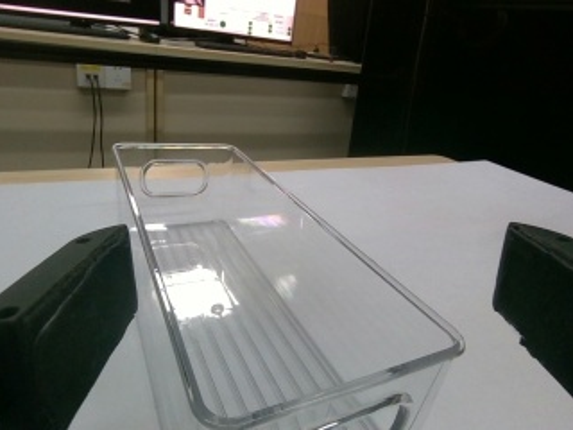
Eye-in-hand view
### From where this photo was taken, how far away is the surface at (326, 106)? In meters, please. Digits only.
1.898

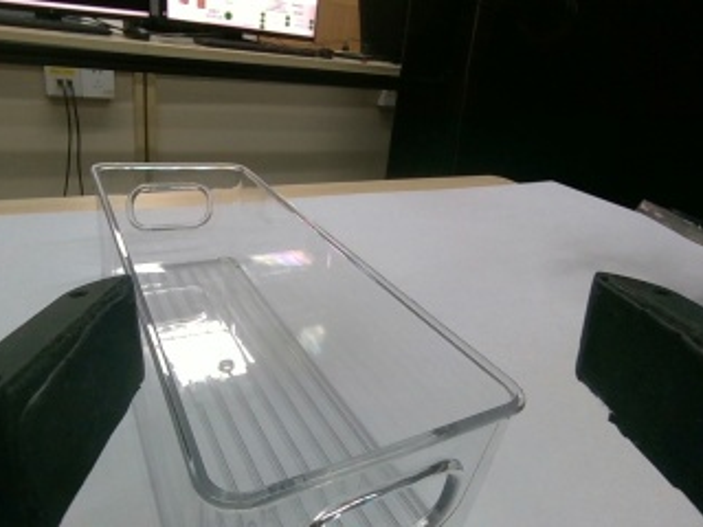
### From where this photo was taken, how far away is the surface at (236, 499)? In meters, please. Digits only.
0.097

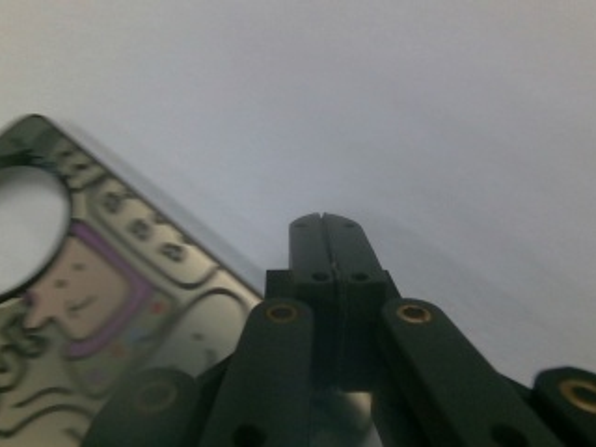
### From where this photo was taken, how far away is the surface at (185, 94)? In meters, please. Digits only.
0.170

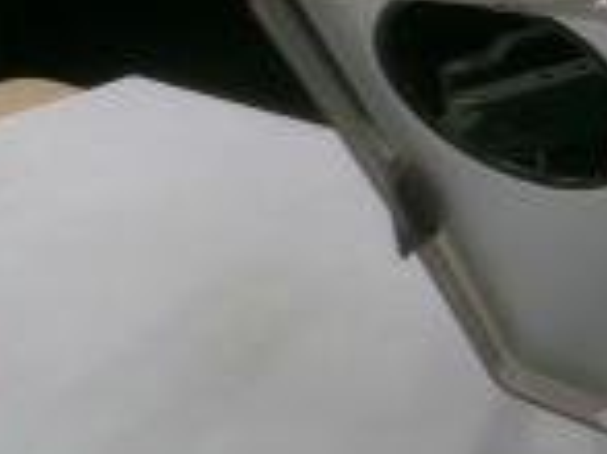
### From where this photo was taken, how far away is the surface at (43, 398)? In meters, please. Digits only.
0.308

